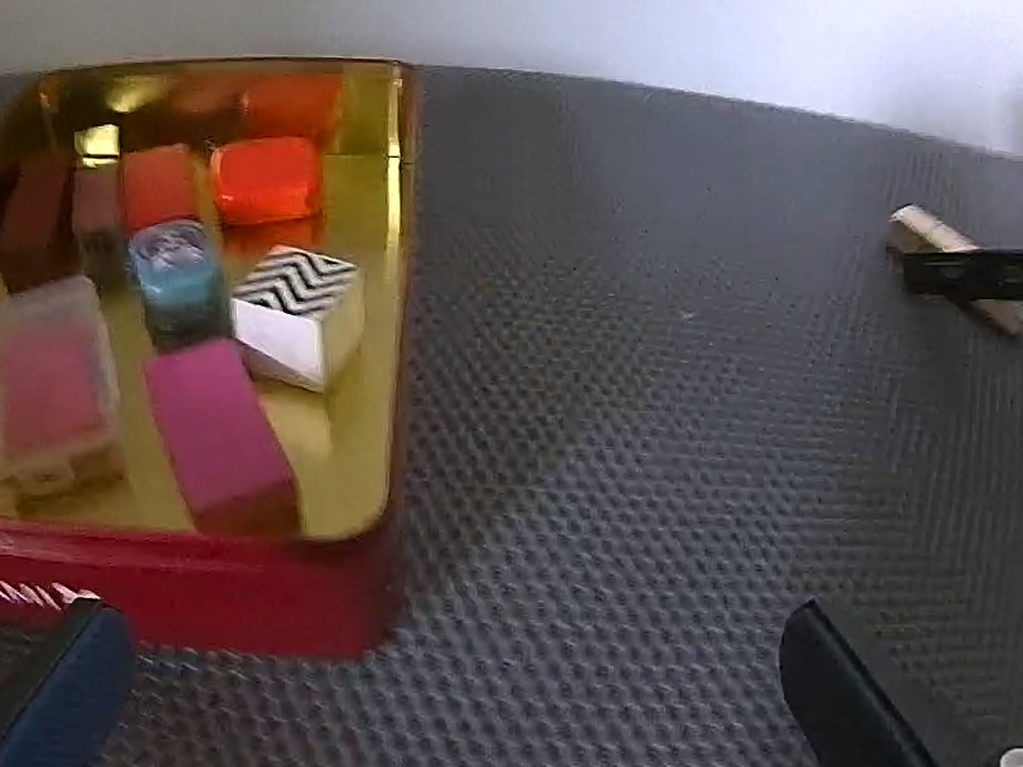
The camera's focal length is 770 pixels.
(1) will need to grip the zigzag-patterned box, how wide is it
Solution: The span of the zigzag-patterned box from edge to edge is 1.7 in.
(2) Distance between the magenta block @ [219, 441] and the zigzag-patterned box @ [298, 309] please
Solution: The straight-line distance between the magenta block and the zigzag-patterned box is 2.0 in.
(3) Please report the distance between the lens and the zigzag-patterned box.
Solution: The zigzag-patterned box lies at roughly 9.0 in from the camera.
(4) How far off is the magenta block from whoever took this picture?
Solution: Measured from the camera, the magenta block is 7.9 in away.
